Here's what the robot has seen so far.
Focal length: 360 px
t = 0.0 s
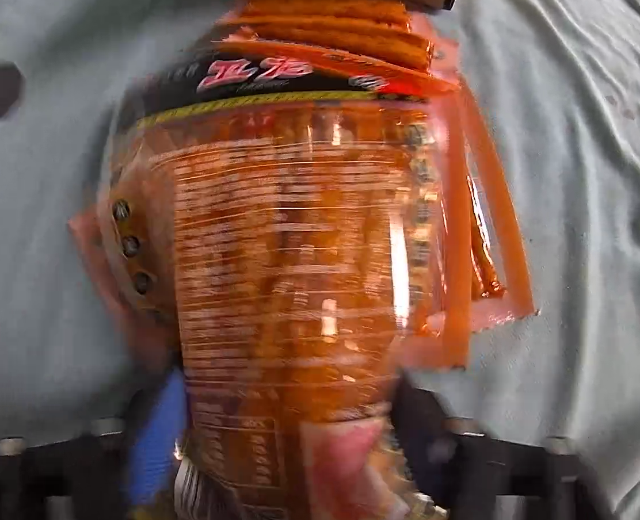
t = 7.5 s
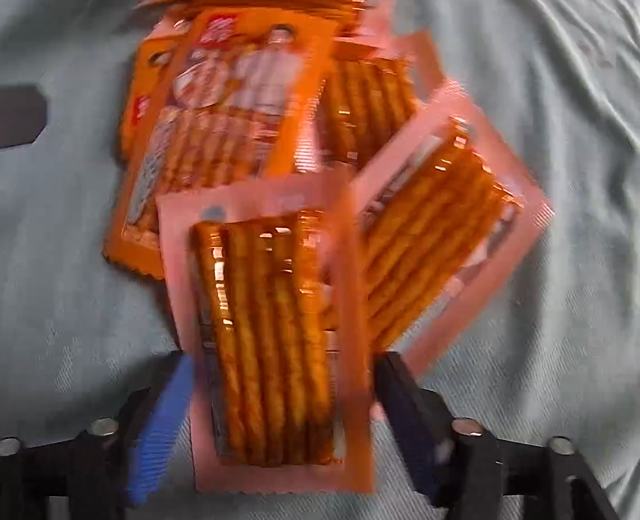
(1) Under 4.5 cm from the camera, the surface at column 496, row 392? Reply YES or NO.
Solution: NO.
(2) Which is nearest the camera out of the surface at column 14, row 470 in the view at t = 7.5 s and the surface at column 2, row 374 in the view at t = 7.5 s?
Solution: surface at column 14, row 470 in the view at t = 7.5 s
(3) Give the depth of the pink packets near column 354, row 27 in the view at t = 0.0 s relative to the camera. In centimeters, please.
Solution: 11.3
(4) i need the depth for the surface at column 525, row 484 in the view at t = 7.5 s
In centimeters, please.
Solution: 6.3
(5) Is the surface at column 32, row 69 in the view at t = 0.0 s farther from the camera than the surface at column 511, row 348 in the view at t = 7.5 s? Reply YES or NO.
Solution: YES.
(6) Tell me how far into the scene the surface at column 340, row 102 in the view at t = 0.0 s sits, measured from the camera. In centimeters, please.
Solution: 9.5
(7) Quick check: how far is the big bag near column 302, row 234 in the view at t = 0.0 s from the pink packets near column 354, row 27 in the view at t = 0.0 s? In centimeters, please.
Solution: 8.7
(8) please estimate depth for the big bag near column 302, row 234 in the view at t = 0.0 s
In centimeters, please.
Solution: 8.5
